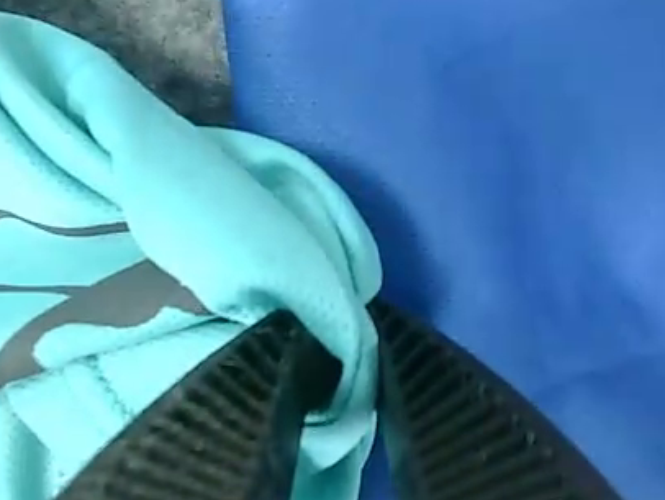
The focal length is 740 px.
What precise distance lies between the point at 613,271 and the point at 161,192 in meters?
0.10

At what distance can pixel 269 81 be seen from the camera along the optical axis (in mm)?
149

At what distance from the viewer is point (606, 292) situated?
0.553 ft

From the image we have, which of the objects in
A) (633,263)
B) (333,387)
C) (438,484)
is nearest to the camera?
(438,484)

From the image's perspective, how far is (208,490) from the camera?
0.09 m

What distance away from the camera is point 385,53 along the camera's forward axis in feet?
0.48

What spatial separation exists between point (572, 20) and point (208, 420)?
0.10 m

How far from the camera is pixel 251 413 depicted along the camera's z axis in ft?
0.34

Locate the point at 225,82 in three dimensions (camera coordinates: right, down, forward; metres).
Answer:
(-0.024, -0.038, 0.170)

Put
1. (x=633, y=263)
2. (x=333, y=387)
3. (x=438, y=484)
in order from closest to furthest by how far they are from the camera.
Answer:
1. (x=438, y=484)
2. (x=333, y=387)
3. (x=633, y=263)

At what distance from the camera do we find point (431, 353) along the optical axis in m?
0.12

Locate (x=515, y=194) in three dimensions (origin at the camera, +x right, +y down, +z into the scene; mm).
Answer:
(40, -12, 159)

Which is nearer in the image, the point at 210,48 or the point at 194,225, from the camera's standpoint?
the point at 194,225

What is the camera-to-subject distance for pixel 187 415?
4.04 inches

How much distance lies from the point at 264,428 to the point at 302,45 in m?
0.08

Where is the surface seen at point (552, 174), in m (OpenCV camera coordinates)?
(0.048, -0.017, 0.160)

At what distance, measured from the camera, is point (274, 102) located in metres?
0.15

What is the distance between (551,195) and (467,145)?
0.96 inches

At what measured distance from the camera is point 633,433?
0.18 metres

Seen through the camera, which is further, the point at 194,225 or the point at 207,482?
the point at 194,225

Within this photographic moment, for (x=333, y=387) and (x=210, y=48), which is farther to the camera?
(x=210, y=48)

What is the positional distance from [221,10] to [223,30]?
1.7cm
